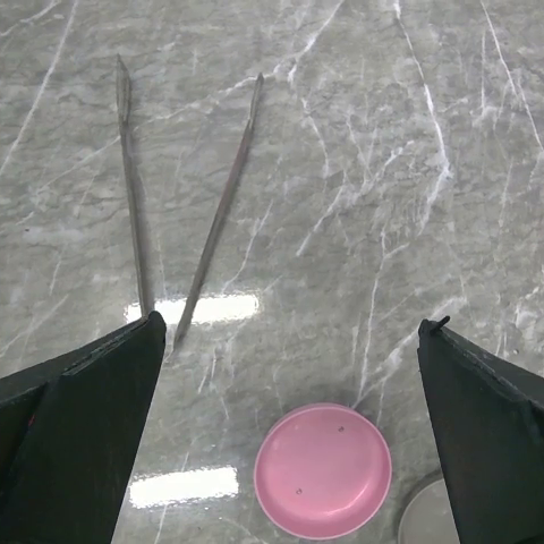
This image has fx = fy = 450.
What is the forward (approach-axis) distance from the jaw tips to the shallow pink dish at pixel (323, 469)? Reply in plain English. Measured along the approach axis, the fingertips are short of the shallow pink dish at pixel (323, 469) by 1.2 in.
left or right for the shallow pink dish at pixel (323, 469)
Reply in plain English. To grasp the shallow pink dish at pixel (323, 469), the jaws have to slide right.
